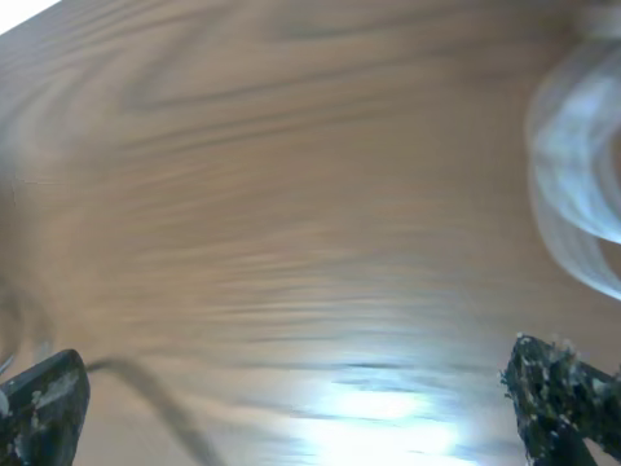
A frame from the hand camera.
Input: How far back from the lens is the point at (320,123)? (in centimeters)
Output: 24.1 centimeters
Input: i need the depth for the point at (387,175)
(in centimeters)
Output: 22.7 centimeters
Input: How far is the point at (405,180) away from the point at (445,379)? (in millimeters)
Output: 105 millimeters
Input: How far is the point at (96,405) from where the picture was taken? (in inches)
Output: 13.2 inches
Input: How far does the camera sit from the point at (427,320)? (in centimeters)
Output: 22.2 centimeters
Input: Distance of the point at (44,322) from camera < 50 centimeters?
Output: Yep
